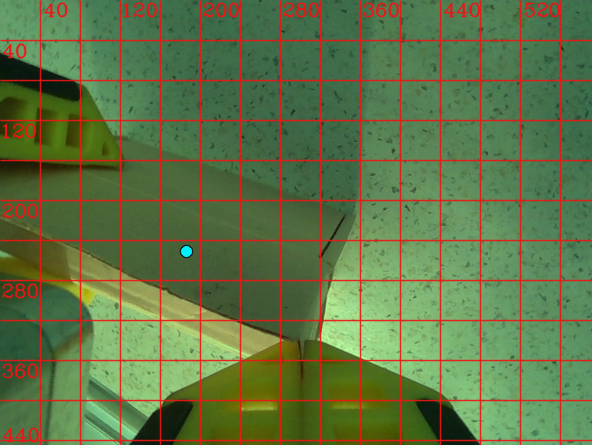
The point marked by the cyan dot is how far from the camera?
10.3 cm
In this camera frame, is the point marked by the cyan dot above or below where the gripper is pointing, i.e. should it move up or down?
Up
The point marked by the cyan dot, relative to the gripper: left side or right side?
Left
